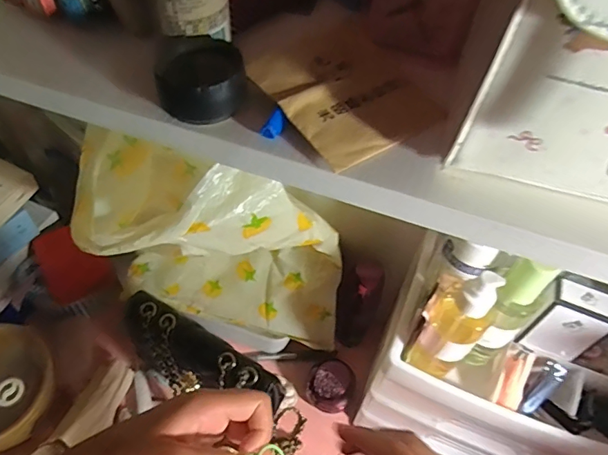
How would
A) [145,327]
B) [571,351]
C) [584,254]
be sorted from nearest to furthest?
[584,254], [571,351], [145,327]

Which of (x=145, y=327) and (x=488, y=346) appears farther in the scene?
(x=145, y=327)

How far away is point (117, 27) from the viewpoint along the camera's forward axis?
29.1cm

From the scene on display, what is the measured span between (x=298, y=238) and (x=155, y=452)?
0.719 feet

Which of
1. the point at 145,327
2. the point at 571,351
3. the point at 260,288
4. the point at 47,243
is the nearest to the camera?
the point at 571,351

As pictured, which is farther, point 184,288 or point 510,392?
point 184,288

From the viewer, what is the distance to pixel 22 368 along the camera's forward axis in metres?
0.599

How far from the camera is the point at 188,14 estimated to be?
24.2 centimetres

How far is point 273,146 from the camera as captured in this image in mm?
240

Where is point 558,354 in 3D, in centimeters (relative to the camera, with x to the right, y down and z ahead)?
(22.6, 11.4, 44.0)

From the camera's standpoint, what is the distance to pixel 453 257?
42.3 cm

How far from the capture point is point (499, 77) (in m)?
0.186

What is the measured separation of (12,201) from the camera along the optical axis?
586 millimetres

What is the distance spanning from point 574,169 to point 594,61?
4.6cm

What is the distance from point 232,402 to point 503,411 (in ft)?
0.901

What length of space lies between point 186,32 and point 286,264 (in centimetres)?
36.2

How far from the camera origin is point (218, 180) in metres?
0.337

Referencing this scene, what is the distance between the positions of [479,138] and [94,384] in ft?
1.909

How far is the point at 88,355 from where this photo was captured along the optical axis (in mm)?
627

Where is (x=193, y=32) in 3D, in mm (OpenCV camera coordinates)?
(-59, -105, 251)

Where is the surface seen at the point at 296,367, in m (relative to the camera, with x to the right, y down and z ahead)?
(-0.011, 0.198, 0.666)

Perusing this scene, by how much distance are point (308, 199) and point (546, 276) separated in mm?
295

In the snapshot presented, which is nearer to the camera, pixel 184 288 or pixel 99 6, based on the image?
pixel 99 6
